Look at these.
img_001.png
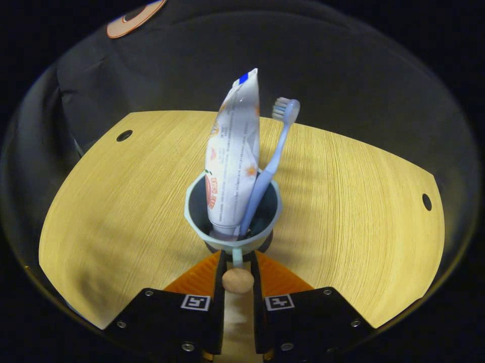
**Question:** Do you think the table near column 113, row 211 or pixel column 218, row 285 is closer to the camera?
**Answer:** Out of the table near column 113, row 211 and pixel column 218, row 285, closest to the camera is pixel column 218, row 285.

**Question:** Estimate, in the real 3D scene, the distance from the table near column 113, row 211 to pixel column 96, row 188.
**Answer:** As the crow flies, the table near column 113, row 211 to pixel column 96, row 188 is 110mm.

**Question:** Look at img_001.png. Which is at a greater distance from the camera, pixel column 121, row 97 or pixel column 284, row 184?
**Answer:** Between pixel column 121, row 97 and pixel column 284, row 184, the one lying at greater depth is pixel column 121, row 97.

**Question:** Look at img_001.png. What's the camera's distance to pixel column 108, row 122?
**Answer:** From where the picture was taken, pixel column 108, row 122 is about 394mm away.

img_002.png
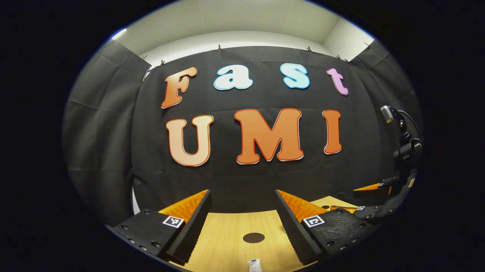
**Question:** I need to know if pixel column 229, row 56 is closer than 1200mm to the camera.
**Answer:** yes

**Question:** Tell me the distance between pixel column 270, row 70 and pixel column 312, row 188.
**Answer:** Going straight from pixel column 270, row 70 to pixel column 312, row 188 covers 874mm.

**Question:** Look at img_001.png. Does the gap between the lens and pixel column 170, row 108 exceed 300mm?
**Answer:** yes

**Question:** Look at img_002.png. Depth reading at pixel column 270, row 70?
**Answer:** Pixel column 270, row 70 appears at a camera distance of 641mm.

